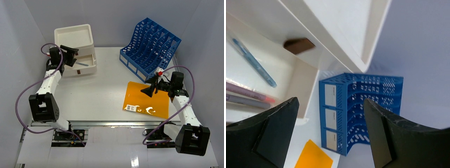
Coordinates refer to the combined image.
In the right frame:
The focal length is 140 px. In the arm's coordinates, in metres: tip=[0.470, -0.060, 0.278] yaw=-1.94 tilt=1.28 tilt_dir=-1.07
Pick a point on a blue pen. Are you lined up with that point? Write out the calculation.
Blue pen: at (255, 63)
Spot straight below the gripper: (242, 93)
Gap right in the picture ≈ 0.023 m
Gap up in the picture ≈ 0.050 m
Picture right, in the arm's axes = (cos(yaw), sin(yaw)) = (cos(-1.94), sin(-1.94)) = (-0.361, -0.933)
Picture up, in the arm's axes = (-sin(yaw), cos(yaw)) = (0.933, -0.361)
Move = gap right · picture right + gap up · picture up = 0.023 · (-0.361, -0.933) + 0.050 · (0.933, -0.361) = (0.038, -0.040) m
Goal = tip + move = (0.470, -0.060) + (0.038, -0.040) = (0.508, -0.100) m
Length of the move = √(0.038² + (-0.040)²) = 0.055 m
Lined up (within 0.02 m)? 0.055 ≥ 0.02, so no
